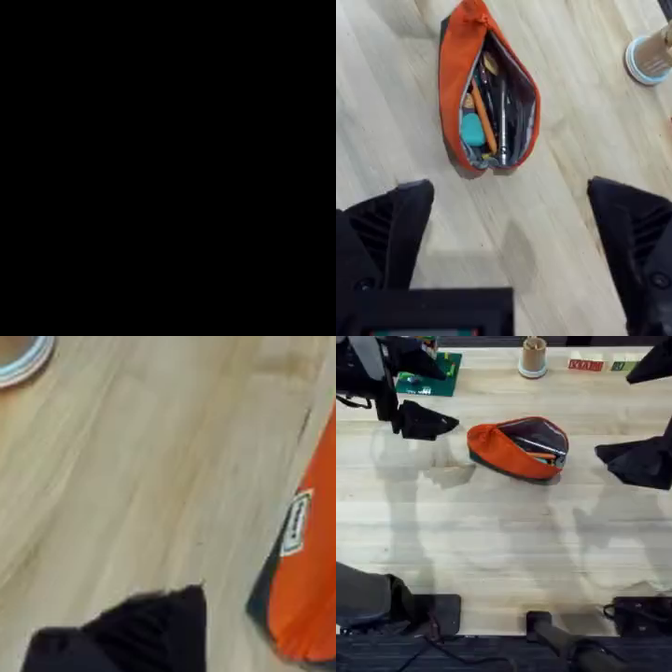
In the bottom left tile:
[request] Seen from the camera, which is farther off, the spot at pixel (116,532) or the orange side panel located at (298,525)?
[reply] The spot at pixel (116,532)
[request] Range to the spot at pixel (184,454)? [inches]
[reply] 16.7 in
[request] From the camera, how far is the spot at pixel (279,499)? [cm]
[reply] 40.2 cm
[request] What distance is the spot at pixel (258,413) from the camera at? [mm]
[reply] 432 mm
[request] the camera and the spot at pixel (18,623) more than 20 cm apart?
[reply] Yes
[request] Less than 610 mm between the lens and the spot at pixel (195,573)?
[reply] Yes
